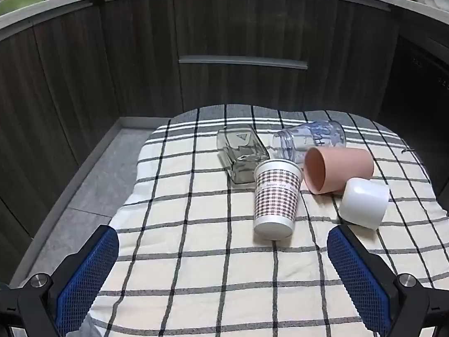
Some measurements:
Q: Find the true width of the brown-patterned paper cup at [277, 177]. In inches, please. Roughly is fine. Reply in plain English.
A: Width-wise, the brown-patterned paper cup at [277, 177] comes in at 2 in.
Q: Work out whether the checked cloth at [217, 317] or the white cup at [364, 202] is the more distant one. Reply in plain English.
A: Between the checked cloth at [217, 317] and the white cup at [364, 202], the one lying at greater depth is the white cup.
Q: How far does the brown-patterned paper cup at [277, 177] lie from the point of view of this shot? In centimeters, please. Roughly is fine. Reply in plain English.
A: The brown-patterned paper cup at [277, 177] has a depth from the camera of 33 cm.
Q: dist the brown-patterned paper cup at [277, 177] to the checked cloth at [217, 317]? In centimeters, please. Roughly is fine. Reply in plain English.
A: From the brown-patterned paper cup at [277, 177] to the checked cloth at [217, 317] it is 19 cm.
